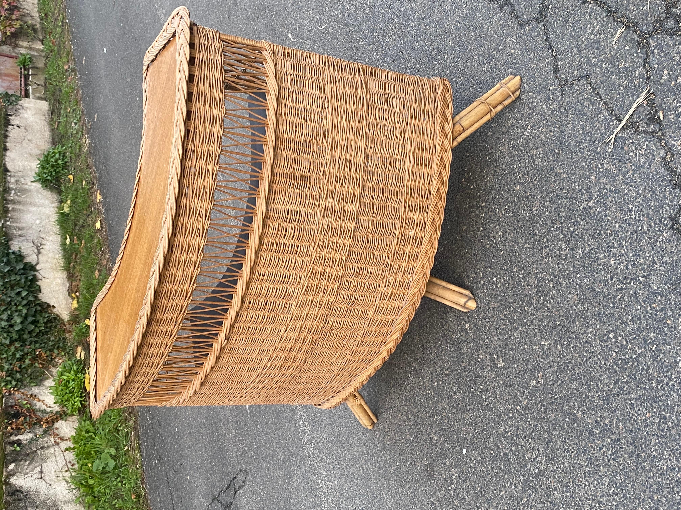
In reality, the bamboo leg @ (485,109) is 0.07 m wide.
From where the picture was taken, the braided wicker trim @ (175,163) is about 1.79 m away.
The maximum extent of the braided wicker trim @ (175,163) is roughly 1.05 m.
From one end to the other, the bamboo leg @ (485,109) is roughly 0.28 m.
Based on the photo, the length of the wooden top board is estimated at 1.10 m.
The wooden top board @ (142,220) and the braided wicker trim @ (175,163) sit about 0.51 m from each other.
